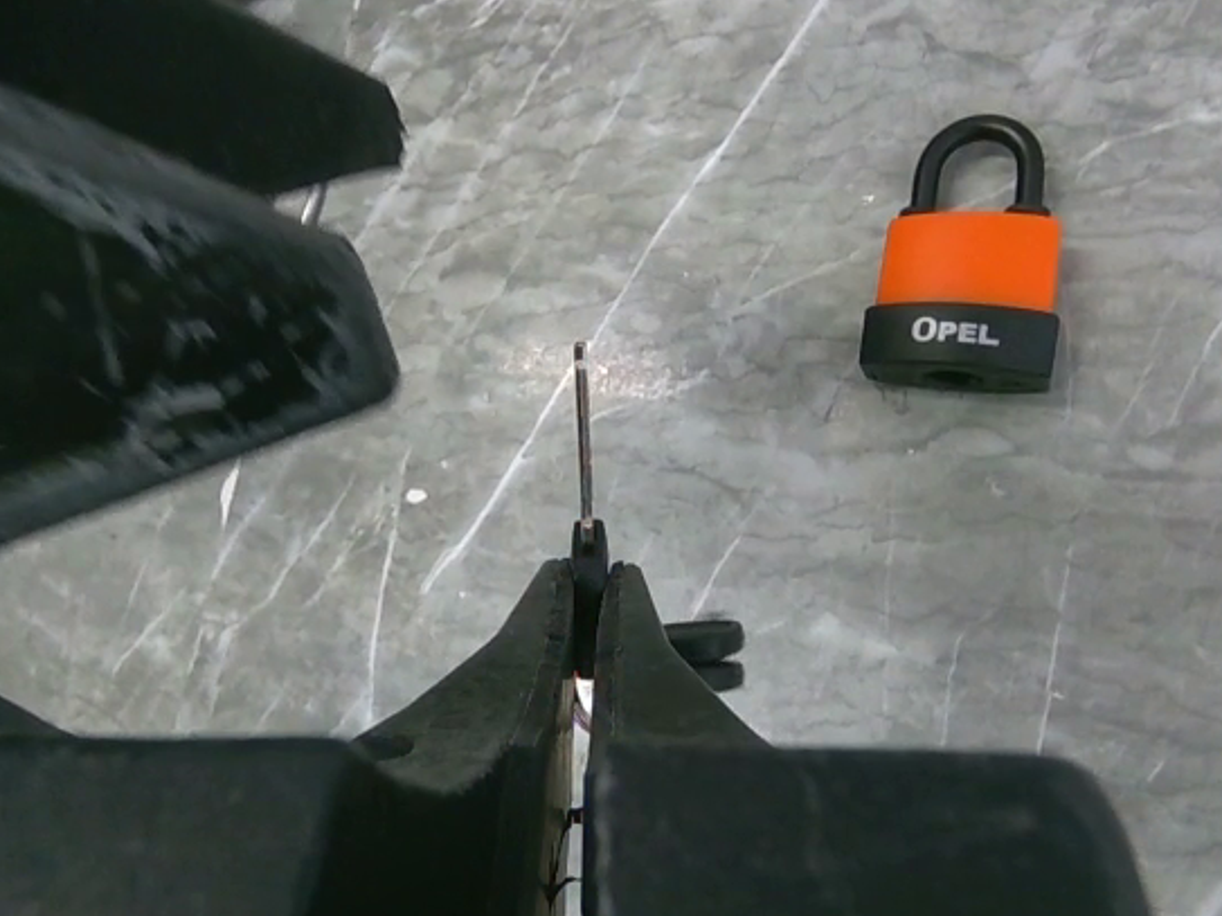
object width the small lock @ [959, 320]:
4.1 centimeters
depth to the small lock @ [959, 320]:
21.4 centimeters
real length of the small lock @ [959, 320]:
7.3 centimeters
